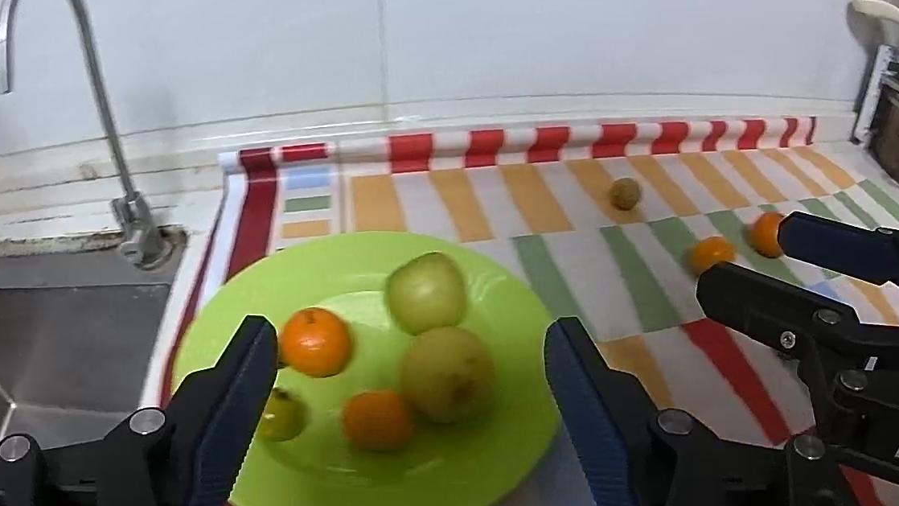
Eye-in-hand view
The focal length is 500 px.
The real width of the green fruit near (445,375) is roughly 45 millimetres.
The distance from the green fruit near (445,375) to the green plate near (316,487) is 83 millimetres.
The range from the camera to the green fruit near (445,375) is 220 millimetres.
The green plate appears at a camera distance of 201 millimetres.
